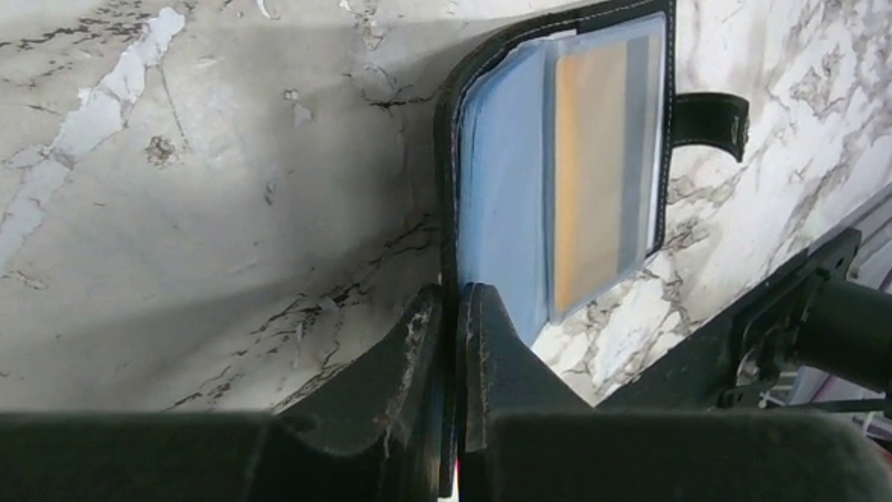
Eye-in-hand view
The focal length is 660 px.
The side-to-side move that centers the gripper on the tan card located at (593, 162) is forty millimetres right.
The along-axis distance from the fingertips to the tan card located at (593, 162) works out to sixty-six millimetres.
The left/right gap between the gripper fingers and the blue card located at (502, 192) measures ten millimetres right.
